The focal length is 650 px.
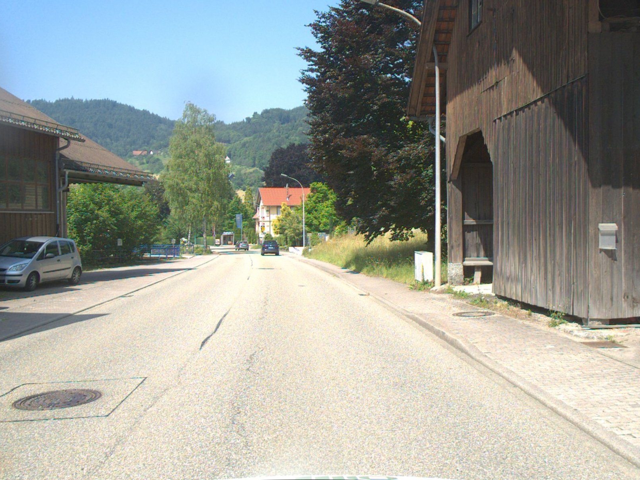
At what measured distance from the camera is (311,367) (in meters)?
7.70

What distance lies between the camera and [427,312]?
12998 mm

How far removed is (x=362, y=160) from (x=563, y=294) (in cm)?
1358

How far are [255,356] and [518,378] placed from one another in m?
3.28

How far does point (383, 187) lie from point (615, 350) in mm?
16847

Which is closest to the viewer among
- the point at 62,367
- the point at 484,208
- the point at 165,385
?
the point at 165,385

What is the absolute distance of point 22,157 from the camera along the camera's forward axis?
2298 centimetres

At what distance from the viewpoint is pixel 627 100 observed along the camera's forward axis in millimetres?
9350

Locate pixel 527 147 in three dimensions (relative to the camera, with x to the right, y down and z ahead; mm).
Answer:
(3758, -1598, 11749)

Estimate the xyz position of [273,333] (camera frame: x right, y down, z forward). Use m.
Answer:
(-0.75, 1.43, 10.30)

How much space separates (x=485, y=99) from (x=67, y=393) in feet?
35.7

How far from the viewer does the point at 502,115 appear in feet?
43.1

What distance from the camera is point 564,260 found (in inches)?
406

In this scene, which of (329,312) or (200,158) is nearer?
(329,312)

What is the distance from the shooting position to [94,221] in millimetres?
43022

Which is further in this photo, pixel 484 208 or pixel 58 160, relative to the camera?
pixel 58 160

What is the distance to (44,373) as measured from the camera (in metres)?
7.58

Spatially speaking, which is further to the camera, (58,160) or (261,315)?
(58,160)

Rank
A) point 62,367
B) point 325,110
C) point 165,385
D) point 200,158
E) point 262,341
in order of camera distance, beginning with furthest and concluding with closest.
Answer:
point 200,158 → point 325,110 → point 262,341 → point 62,367 → point 165,385

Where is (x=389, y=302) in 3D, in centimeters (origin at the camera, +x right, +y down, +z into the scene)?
(165, 143, 1555)

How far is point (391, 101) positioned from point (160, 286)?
35.0ft

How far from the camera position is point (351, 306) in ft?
48.7

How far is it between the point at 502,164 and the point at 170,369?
27.4ft
